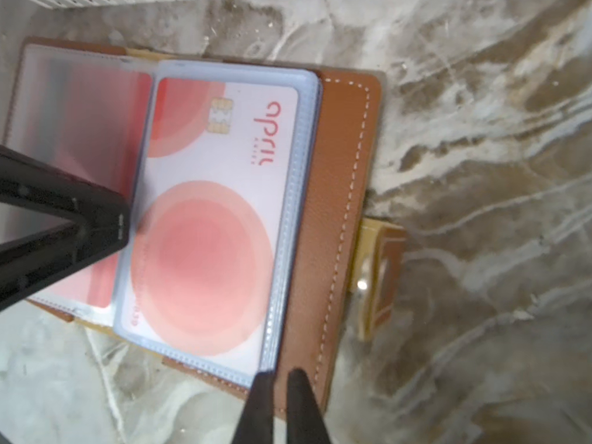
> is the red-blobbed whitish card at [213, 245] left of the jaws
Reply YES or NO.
YES
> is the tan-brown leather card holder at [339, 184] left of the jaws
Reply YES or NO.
NO
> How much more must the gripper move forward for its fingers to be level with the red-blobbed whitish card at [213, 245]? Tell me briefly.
About 4.4 centimeters along the axis.
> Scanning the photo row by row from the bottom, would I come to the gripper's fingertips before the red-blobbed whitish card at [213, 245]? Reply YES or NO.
YES.
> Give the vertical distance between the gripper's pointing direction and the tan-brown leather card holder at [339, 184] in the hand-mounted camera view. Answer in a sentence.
Move 2.9 centimeters up.
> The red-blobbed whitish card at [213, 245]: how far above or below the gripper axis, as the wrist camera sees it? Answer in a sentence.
Go 0.7 centimeters up.
